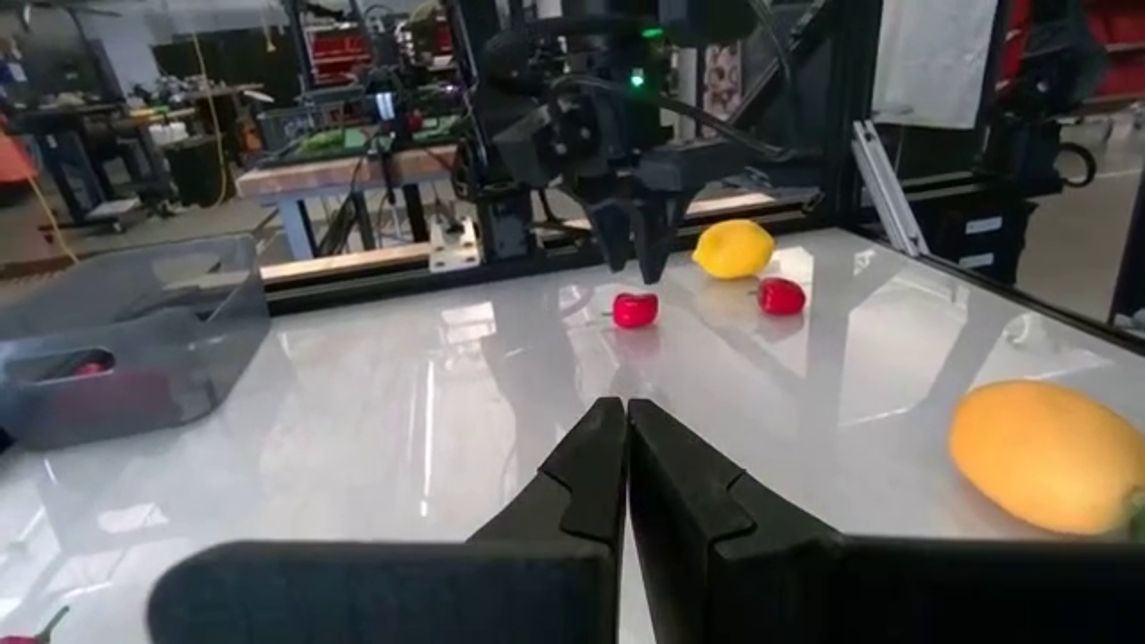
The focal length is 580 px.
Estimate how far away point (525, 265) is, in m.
0.567
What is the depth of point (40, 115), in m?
3.999
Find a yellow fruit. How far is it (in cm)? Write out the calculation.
Location: (1047, 449)
Edges: (1026, 522), (1071, 389)
Size in pixels = sqrt((1071 - 1026)^2 + (522 - 389)^2) = 140 px
Actual size ≈ 5.6 cm
Depth = focal length * actual size / size in pixels = 580 * 5.6 / 140 = 23.2 cm
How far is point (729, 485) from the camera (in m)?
0.070
